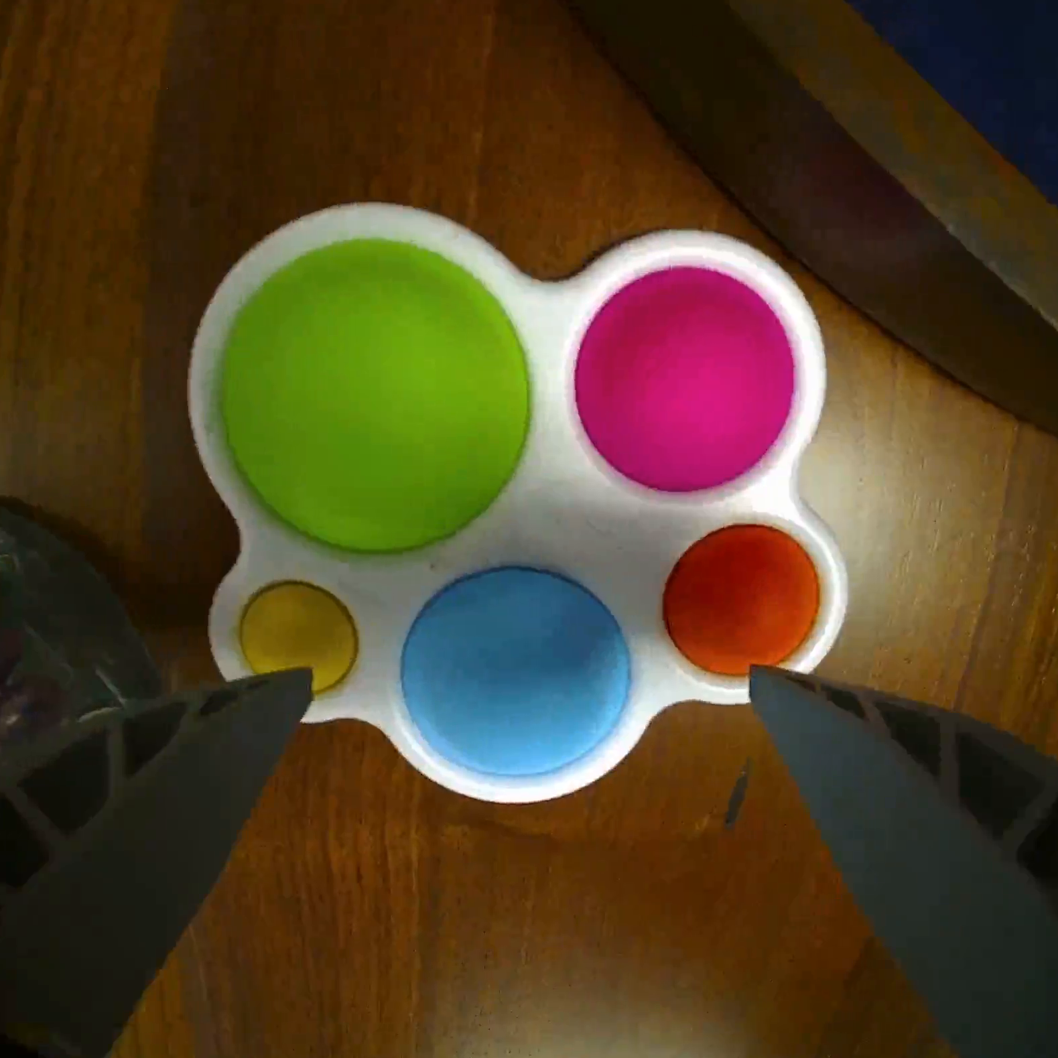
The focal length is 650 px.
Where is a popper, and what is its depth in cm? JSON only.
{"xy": [509, 492], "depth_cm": 12.8}
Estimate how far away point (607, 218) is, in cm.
12.5
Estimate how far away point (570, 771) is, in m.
0.139
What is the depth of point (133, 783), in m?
0.068
